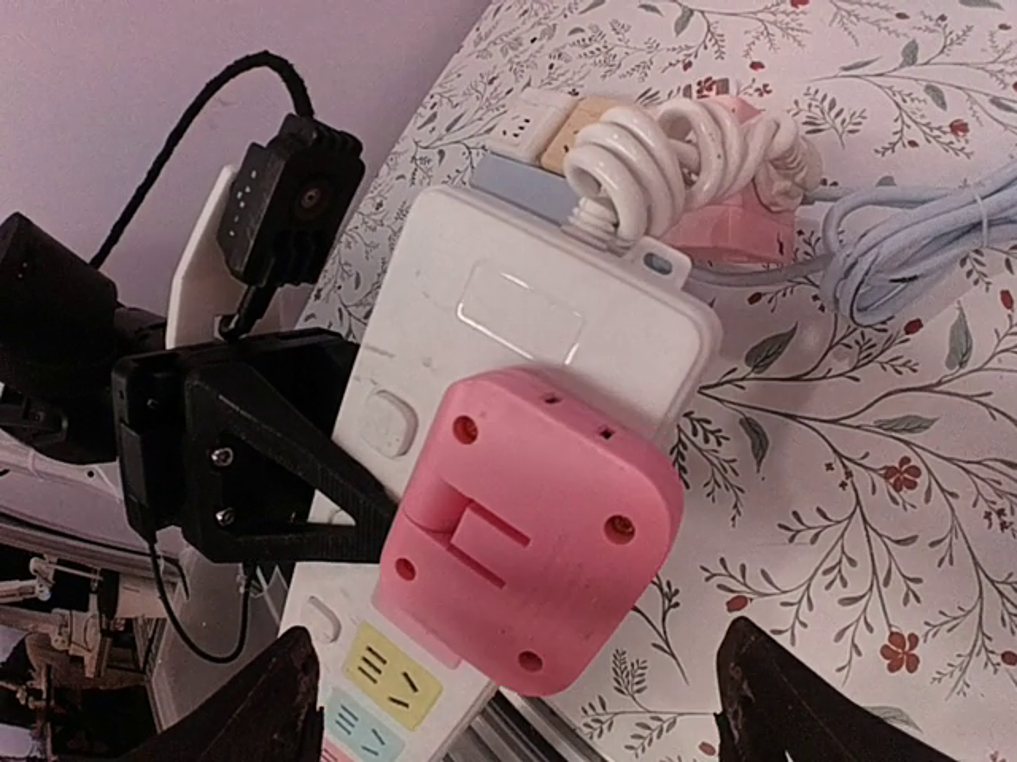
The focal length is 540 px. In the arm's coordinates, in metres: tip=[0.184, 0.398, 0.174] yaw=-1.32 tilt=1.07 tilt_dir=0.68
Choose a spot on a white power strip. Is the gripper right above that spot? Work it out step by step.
White power strip: pixel (488, 289)
Where the gripper would land: (559, 655)
Gap right in the image ≈ 0.003 m
Gap up in the image ≈ 0.076 m
Image right, in the arm's axes = (cos(yaw), sin(yaw)) = (cos(-1.32), sin(-1.32)) = (0.248, -0.969)
Image up, in the arm's axes = (-sin(yaw), cos(yaw)) = (0.969, 0.248)
Move = gap right · image right + gap up · image up = 0.003 · (0.248, -0.969) + 0.076 · (0.969, 0.248) = (0.074, 0.016) m
New position = tip + move = (0.184, 0.398) + (0.074, 0.016) = (0.258, 0.414) m
Length of the move = √(0.074² + 0.016²) = 0.076 m
Lined up (within 0.02 m)? 0.076 ≥ 0.02, so no
